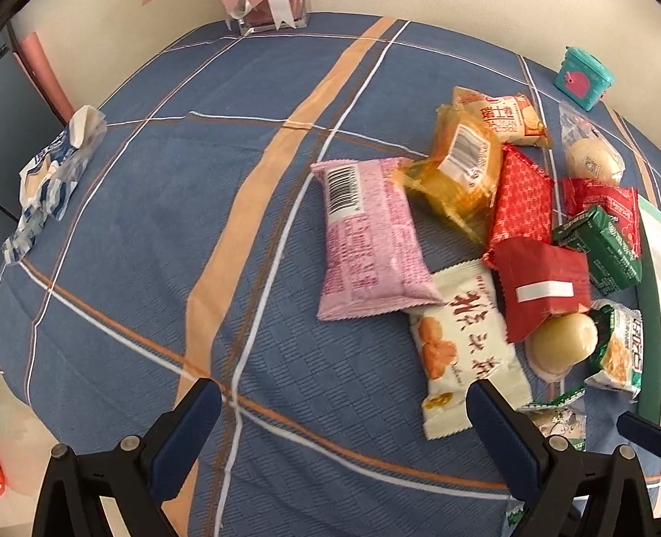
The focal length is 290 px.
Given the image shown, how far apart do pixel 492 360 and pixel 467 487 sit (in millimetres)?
75

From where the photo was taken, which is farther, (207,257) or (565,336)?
(207,257)

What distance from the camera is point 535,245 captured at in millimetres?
133

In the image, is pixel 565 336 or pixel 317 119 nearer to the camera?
pixel 565 336

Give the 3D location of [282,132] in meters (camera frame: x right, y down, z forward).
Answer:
(-0.040, -0.114, 0.221)

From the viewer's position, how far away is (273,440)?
127 mm

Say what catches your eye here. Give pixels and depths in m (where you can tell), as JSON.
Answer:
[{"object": "blue plaid counter", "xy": [154, 210], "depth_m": 0.198}, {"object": "white pack", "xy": [466, 347], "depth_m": 0.131}, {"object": "green-rimmed tray", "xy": [651, 314]}, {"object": "jelly cup", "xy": [563, 345], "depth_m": 0.118}, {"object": "pink pack", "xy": [369, 238], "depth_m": 0.140}]

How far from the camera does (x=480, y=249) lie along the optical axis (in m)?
0.17

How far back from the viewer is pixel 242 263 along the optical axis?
0.572ft

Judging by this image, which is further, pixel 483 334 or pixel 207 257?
pixel 207 257

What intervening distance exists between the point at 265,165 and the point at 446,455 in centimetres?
22.5

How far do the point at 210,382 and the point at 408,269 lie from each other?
0.327 feet

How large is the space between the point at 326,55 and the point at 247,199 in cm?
23.5

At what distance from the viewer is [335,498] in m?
0.11

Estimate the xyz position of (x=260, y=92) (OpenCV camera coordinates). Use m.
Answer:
(-0.072, -0.181, 0.252)

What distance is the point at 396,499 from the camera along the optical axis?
0.11 meters

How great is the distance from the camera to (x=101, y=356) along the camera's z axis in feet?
0.50

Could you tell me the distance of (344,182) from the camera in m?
0.16
